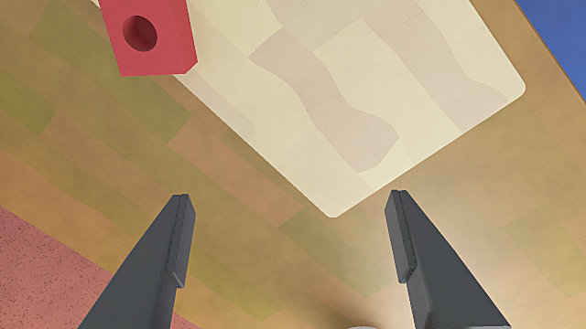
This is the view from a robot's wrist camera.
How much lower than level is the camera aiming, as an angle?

59 degrees.

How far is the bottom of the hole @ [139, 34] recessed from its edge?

2.7 centimetres.

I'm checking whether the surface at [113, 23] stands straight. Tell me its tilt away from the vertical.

90 degrees.

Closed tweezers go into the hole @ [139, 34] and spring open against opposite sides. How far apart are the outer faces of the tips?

2.9 centimetres.

